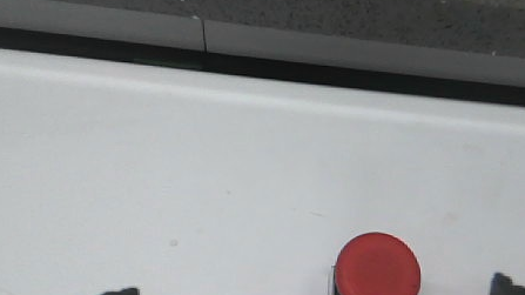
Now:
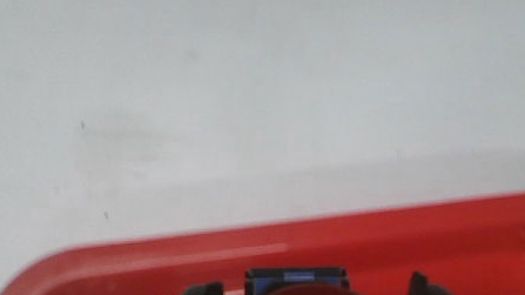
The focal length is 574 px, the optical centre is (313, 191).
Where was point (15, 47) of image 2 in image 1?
[318, 197]
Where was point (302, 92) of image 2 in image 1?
out of view
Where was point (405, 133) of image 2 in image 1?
out of view
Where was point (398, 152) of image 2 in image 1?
out of view
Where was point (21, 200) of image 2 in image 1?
out of view
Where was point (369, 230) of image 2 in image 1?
out of view
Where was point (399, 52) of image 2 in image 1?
out of view
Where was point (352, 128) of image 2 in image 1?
out of view
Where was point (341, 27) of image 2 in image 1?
out of view
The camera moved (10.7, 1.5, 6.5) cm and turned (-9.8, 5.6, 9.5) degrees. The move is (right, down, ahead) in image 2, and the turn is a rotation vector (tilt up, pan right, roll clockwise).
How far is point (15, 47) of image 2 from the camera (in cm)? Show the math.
In image 1: (318, 197)
Lens distortion: small
Corrected for the turn = (318, 197) rotated by (9.8, -5.6, -9.5) degrees = (254, 102)
Disparity in x = 254 - 15 = 239 px
Pixels from centre = 254 - 313 = -59 px
Depth = (focal length · move right - pixels from centre · move ahead) / disparity = (574 · 10.7 - (-59) · 6.5) / 239 = (6141.8 - (-383.5)) / 239 = 6525.3 / 239 = 27.3 cm
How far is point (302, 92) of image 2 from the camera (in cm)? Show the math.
In image 1: out of view, so can't triangulate
Estimated depth ≈ 29.0 cm
